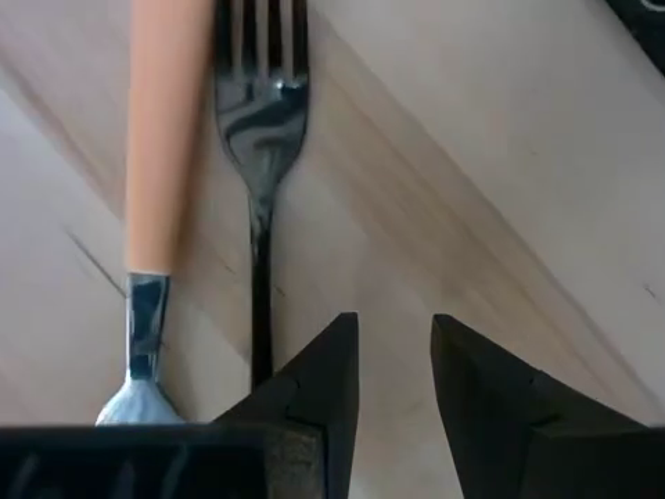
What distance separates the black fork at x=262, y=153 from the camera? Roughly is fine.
The black fork at x=262, y=153 is at a depth of 112mm.
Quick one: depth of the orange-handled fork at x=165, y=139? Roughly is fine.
The distance from the camera to the orange-handled fork at x=165, y=139 is 106mm.
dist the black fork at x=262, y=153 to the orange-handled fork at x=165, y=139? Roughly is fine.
The distance of the black fork at x=262, y=153 from the orange-handled fork at x=165, y=139 is about 22mm.
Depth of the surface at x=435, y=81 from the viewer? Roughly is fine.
From the lens, the surface at x=435, y=81 is about 119mm away.
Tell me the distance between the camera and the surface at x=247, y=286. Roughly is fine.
The camera sees the surface at x=247, y=286 at a depth of 114mm.
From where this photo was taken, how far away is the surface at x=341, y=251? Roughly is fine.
From the viewpoint of this photo, the surface at x=341, y=251 is 116mm away.
